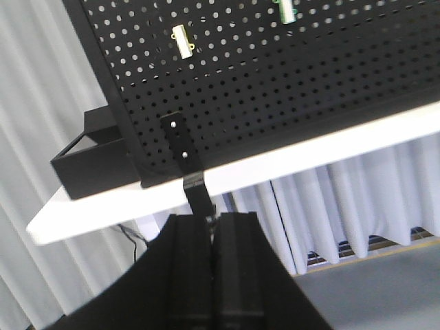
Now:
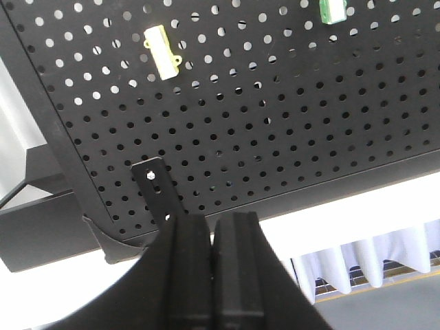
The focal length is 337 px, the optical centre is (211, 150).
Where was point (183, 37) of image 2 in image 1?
[195, 32]
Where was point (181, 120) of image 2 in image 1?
[193, 86]
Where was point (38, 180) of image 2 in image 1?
[94, 132]
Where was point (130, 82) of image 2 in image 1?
[161, 61]
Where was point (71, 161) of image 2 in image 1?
[121, 114]
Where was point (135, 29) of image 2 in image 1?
[165, 27]
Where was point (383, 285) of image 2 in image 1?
[368, 256]
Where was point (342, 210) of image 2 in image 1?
[301, 149]
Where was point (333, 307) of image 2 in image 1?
[323, 277]
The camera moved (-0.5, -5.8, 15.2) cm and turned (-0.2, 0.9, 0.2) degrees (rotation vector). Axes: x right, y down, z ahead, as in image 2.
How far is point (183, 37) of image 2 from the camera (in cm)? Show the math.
Match in image 1: (195, 32)
Lens distortion: small
Corrected for the turn = (195, 32) rotated by (0.2, -0.9, -0.2) degrees = (189, 31)
Disparity in x = 189 - 183 = 6 px, too small to triangulate
Depth ~ 25.5 cm
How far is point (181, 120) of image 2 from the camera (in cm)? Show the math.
Match in image 1: (193, 86)
Lens distortion: small
Corrected for the turn = (193, 86) rotated by (0.2, -0.9, -0.2) degrees = (187, 85)
Disparity in y = 85 - 120 = -35 px
Pixels from centre = 85 - 150 = -65 px
Depth = (focal length * move down - pixels from centre * move ahead) / disparity = (337 * (-5.8) - (-65) * 15.2) / (-35) = (-1954.6 - (-988)) / (-35) = -966.6 / (-35) = 27.6 cm
